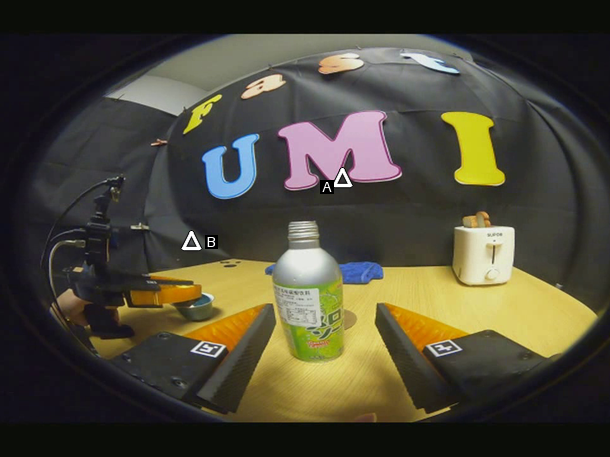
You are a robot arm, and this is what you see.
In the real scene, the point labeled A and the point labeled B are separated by 699 millimeters, point to point.
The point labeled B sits 756 millimeters from the camera.
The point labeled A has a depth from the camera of 512 millimeters.
